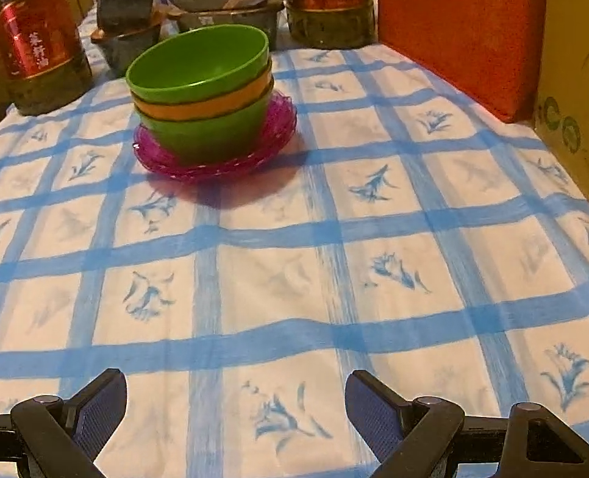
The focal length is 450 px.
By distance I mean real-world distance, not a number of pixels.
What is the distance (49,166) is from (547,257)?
0.594 m

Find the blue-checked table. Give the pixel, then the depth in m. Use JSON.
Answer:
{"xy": [268, 286], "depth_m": 0.372}

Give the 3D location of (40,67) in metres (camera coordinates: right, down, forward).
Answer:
(-0.410, -0.294, 0.639)

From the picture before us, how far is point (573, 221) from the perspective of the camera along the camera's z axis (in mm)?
397

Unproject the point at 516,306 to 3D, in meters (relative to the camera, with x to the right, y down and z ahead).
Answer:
(0.182, 0.051, 0.339)

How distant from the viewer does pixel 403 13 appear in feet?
2.132

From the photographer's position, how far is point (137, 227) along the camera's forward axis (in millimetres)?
436

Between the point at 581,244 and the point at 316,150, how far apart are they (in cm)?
30.2

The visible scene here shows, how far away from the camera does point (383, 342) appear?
12.91 inches

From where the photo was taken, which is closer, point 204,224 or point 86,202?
point 204,224

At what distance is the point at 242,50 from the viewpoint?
1.555 feet

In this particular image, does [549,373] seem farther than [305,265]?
No

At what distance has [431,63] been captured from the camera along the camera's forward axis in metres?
0.643

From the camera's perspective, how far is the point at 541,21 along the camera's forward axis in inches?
17.44

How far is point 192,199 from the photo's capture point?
0.456 m

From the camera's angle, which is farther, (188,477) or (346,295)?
(346,295)

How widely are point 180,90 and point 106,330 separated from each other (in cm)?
21.9

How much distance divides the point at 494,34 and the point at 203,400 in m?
0.525
